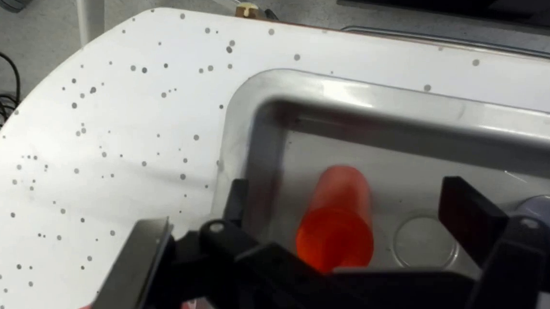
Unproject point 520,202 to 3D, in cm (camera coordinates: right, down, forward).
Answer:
(15.8, 3.1, 22.3)

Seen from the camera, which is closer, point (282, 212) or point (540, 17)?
point (282, 212)

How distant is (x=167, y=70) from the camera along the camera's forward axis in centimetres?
18.9

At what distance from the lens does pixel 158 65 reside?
18.9 centimetres

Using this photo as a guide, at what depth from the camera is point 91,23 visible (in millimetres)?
634

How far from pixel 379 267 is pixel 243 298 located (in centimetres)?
17.3

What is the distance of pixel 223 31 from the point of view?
180mm

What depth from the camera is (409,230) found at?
0.784 ft

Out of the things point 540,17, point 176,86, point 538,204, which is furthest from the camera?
point 540,17

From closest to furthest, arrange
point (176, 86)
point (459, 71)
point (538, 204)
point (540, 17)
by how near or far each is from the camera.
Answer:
1. point (459, 71)
2. point (176, 86)
3. point (538, 204)
4. point (540, 17)

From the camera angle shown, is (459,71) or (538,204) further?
(538,204)

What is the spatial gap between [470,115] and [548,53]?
665 mm

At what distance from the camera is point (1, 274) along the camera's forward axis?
0.224 meters

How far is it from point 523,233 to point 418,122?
0.230 ft

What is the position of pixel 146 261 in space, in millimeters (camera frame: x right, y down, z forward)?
(-35, 29, 98)

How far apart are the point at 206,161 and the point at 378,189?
0.396ft

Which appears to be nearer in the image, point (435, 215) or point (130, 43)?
point (130, 43)

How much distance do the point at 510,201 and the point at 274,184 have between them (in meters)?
0.155

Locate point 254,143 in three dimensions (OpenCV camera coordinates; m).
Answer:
(-0.011, -0.006, 0.187)

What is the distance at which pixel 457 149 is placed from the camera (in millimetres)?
226

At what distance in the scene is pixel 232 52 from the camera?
180 millimetres

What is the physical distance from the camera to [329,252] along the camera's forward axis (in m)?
0.153

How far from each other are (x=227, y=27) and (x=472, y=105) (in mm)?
124
